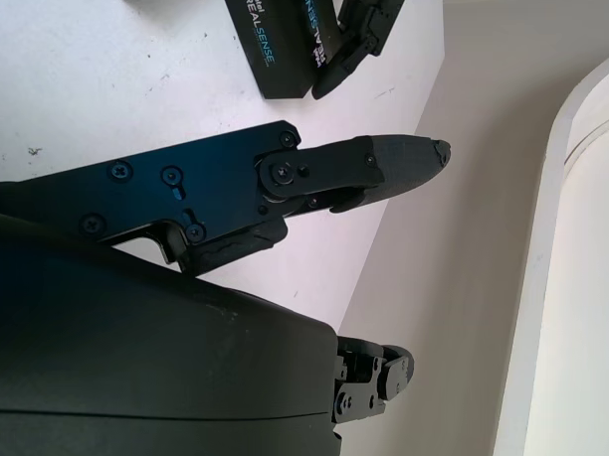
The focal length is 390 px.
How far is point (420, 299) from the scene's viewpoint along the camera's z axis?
0.68 metres

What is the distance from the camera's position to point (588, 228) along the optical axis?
2.175ft

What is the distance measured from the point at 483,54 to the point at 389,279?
598mm

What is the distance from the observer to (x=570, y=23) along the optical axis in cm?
87.3

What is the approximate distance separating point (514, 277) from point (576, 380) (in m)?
0.17

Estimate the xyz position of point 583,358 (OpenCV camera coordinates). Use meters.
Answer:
(0.416, 0.194, 0.572)

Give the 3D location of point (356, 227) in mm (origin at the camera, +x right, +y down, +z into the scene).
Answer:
(88, -2, 659)

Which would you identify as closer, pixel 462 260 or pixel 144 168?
pixel 144 168

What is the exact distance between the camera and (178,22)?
0.27 meters

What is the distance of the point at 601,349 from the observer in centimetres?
57.1

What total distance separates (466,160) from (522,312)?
1.136 ft

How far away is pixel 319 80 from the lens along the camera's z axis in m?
0.36

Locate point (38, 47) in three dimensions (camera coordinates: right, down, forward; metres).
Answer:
(-0.134, -0.091, 0.196)

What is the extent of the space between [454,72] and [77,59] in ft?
2.87

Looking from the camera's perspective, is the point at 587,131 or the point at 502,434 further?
the point at 587,131

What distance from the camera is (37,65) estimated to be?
198mm

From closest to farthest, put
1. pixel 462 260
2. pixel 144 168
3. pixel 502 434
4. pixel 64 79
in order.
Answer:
1. pixel 144 168
2. pixel 64 79
3. pixel 502 434
4. pixel 462 260

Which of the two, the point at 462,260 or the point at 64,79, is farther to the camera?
the point at 462,260

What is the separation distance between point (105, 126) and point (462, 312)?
1.958 feet

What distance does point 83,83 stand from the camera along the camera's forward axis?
0.721 feet

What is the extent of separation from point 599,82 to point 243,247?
2.862ft

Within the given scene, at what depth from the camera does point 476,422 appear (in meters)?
0.57

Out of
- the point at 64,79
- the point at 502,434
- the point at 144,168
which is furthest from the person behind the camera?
the point at 502,434
